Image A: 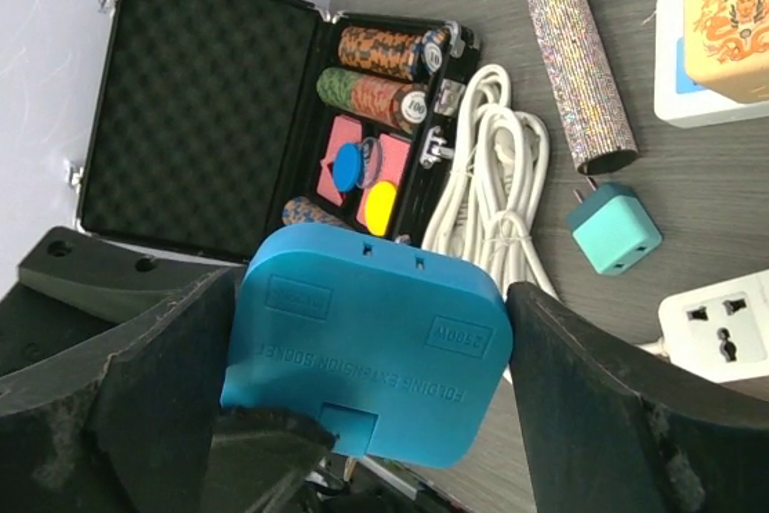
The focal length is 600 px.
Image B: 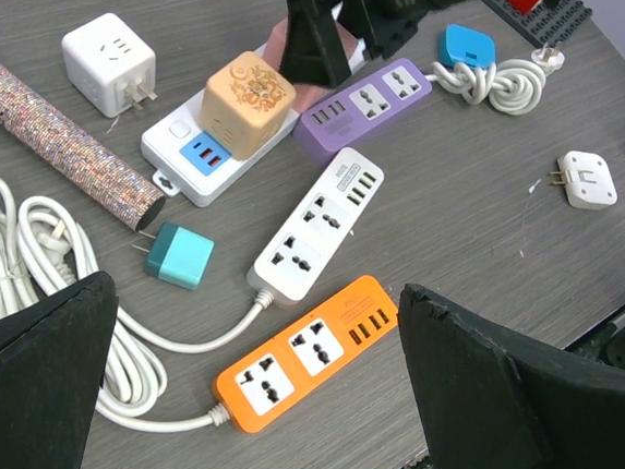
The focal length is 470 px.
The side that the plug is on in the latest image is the left.
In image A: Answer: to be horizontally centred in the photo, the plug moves left.
